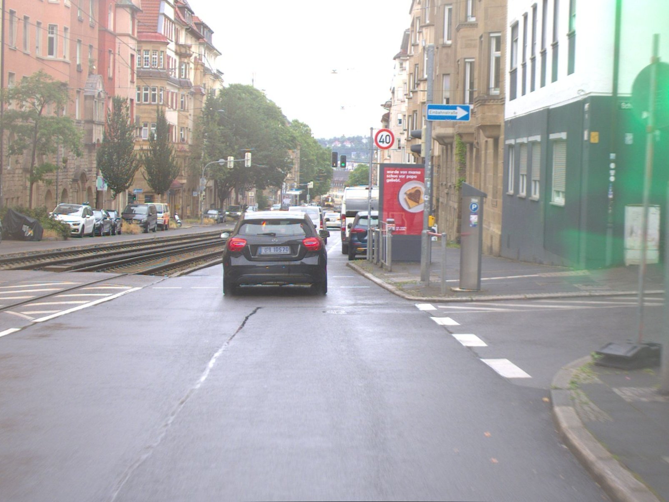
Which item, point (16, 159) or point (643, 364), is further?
point (16, 159)

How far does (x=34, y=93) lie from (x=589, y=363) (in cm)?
5696

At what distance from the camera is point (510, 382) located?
12.9 metres

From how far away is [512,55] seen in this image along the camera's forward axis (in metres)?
44.2

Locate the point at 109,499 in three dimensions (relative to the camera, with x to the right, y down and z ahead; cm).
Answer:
(-121, 132, 771)

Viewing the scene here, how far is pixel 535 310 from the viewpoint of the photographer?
20.1 m

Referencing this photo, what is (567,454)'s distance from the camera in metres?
9.31

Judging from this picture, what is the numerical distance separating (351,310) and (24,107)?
4826 cm

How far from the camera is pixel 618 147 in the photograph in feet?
86.9

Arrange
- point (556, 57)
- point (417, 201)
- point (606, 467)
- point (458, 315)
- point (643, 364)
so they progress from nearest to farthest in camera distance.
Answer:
1. point (606, 467)
2. point (643, 364)
3. point (458, 315)
4. point (556, 57)
5. point (417, 201)

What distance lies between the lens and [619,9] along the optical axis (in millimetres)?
26361

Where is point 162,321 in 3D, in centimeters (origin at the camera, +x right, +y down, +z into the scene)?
(-220, 89, 1832)

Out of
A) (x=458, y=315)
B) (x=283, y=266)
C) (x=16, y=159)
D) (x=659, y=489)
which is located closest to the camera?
(x=659, y=489)

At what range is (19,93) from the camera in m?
65.5

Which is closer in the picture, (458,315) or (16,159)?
(458,315)

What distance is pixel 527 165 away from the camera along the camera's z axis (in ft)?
135

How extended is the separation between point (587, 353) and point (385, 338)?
8.84 ft

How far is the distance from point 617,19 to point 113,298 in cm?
1067

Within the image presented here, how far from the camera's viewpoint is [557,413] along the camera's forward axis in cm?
1107

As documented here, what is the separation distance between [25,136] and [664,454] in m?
71.9

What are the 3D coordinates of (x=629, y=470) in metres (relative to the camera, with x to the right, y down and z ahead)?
(1.70, 1.25, 8.23)

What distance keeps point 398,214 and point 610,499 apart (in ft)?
95.6

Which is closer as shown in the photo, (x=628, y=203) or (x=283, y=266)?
(x=283, y=266)
